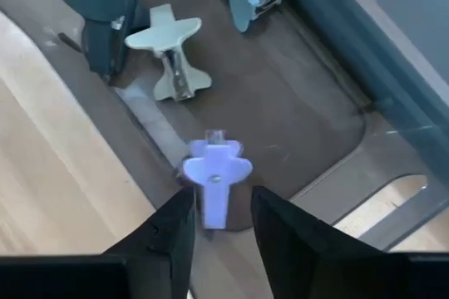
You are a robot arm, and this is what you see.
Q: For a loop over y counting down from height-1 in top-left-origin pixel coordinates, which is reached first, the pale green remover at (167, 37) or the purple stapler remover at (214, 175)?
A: the purple stapler remover
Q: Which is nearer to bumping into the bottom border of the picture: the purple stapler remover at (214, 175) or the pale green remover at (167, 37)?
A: the purple stapler remover
